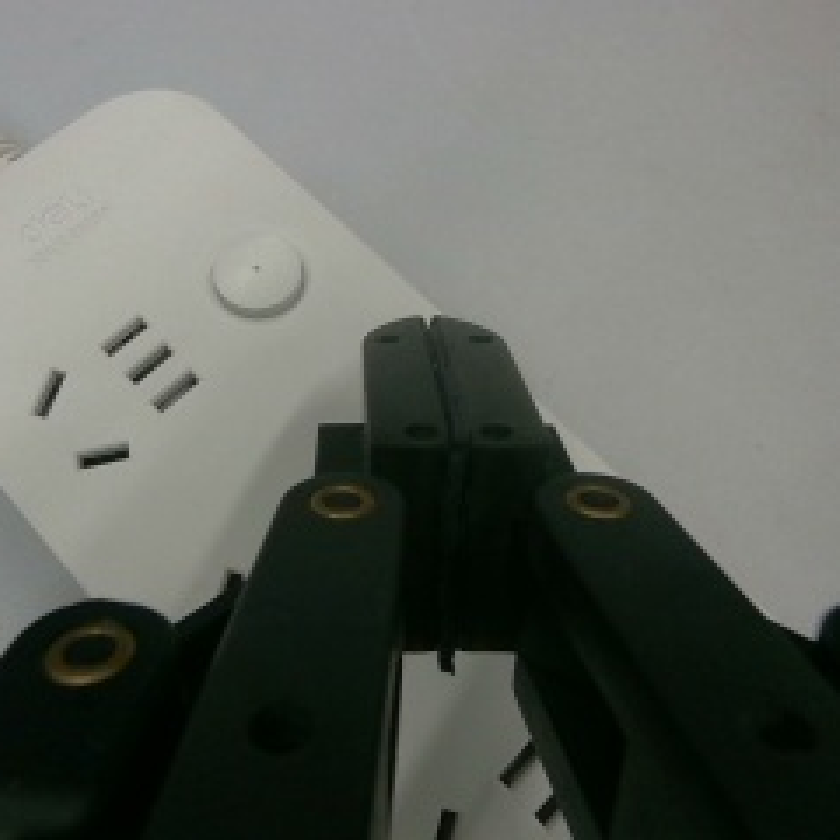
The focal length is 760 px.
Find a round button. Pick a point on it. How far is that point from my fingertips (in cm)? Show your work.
Where the fingertips would meet: at (442, 433), depth ~ 11.2 cm
Round button: at (257, 278), depth ~ 12.1 cm
Forward = object depth - fingertip depth = 12.1 - 11.2 = 0.9 cm
Right of the fingertips ~ -2.9 cm
Down from the fingertips ~ -2.5 cm
Distance = sqrt(forward**2 + right**2 + down**2) = sqrt(0.9**2 + (-2.9)**2 + (-2.5)**2) = 3.9 cm
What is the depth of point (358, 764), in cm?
4.8
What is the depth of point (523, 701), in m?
0.08
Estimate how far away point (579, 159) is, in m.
0.17
